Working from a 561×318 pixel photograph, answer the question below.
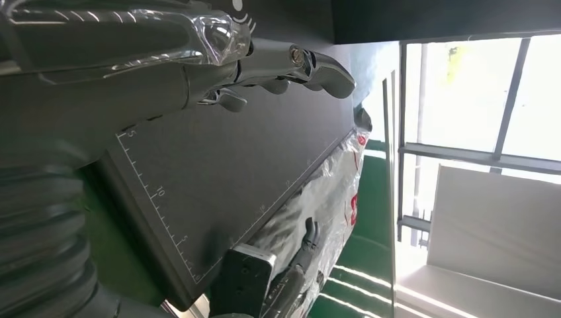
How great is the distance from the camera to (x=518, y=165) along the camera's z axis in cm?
198.6

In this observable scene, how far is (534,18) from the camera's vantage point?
227 mm

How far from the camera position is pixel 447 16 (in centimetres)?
25.7

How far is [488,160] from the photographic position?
82.02 inches

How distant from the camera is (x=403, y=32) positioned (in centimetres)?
28.1

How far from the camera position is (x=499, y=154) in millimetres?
2073

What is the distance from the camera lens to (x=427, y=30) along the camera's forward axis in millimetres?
269
